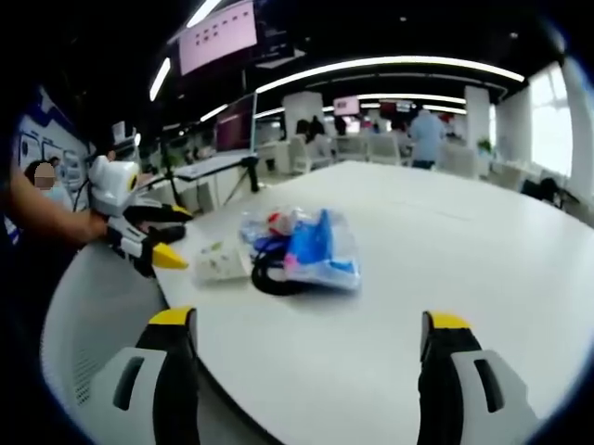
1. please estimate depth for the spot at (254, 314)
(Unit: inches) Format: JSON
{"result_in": 9.3}
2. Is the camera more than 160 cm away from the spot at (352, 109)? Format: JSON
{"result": true}
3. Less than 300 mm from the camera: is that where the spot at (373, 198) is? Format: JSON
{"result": false}
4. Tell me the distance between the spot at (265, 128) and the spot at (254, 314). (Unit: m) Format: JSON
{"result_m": 5.468}
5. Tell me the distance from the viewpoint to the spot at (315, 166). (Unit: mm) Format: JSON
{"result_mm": 2575}
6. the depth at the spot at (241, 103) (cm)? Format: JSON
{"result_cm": 64.4}
